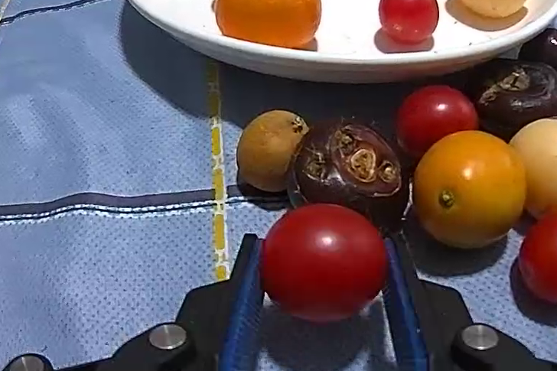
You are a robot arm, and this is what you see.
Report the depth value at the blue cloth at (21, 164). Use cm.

17.8

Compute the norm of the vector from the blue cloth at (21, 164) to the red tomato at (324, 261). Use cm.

15.3

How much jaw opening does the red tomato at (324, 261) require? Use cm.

3.0

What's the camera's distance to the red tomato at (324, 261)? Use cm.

10.4

